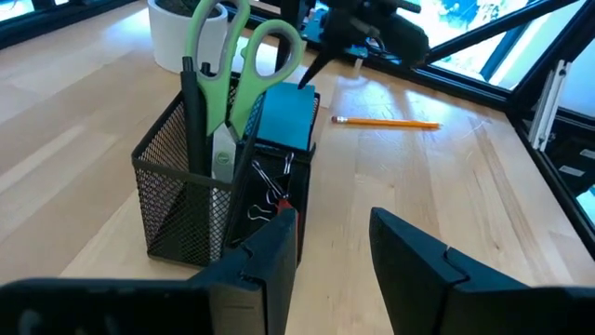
displacement to the black pen at (192, 112), fingertip origin, gripper axes
Report lengths in m. A rough figure will do.
0.07 metres left, 0.03 metres up and 0.08 metres forward to get there.
